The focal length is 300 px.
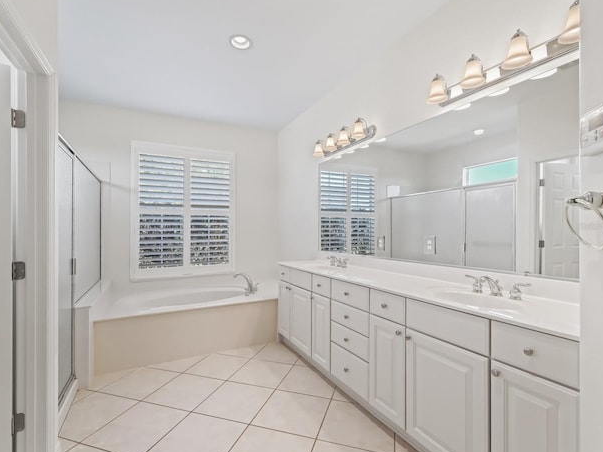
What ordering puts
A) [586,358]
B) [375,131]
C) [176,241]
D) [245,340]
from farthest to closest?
[176,241] → [245,340] → [375,131] → [586,358]

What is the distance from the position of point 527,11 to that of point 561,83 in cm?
42

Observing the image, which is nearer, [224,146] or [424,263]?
[424,263]

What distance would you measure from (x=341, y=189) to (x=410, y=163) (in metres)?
0.86

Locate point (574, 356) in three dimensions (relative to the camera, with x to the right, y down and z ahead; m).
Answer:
(0.87, 0.41, 0.96)

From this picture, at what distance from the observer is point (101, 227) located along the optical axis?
10.8ft

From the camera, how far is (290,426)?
5.87 feet

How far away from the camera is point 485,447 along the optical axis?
1.21 meters

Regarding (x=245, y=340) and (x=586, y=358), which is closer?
(x=586, y=358)

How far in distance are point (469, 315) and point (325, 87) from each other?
98.5 inches

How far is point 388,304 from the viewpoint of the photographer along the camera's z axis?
169 cm

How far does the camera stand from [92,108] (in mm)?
3291

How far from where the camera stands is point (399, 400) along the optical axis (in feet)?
5.24

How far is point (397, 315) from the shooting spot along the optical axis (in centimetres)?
163

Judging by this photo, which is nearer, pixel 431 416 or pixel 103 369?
pixel 431 416

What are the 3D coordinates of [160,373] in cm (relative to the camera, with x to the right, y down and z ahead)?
(-117, 122, 245)

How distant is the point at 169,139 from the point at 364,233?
2.67 meters

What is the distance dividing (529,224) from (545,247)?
132mm

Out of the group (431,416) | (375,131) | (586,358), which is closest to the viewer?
(586,358)

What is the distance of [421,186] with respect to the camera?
2.14 m

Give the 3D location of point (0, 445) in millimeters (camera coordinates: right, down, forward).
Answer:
(-1278, 932, 1246)

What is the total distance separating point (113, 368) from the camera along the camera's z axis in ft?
8.07

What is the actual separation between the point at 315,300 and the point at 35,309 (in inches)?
68.4
